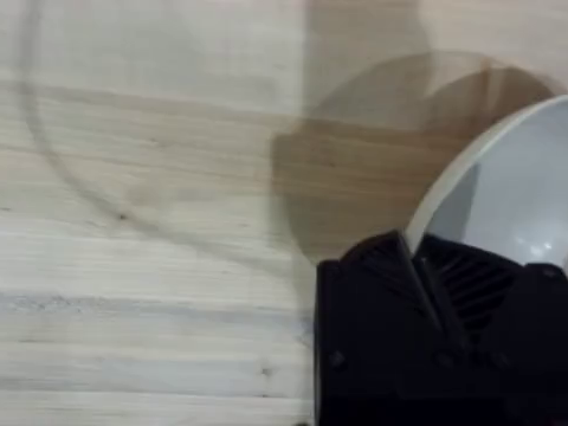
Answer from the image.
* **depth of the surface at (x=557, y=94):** 25.4 cm.
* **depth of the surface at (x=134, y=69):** 24.1 cm.
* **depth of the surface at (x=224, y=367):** 33.4 cm.
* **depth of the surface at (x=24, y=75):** 24.1 cm.
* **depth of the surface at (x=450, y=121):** 25.9 cm.
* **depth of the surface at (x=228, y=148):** 26.2 cm.
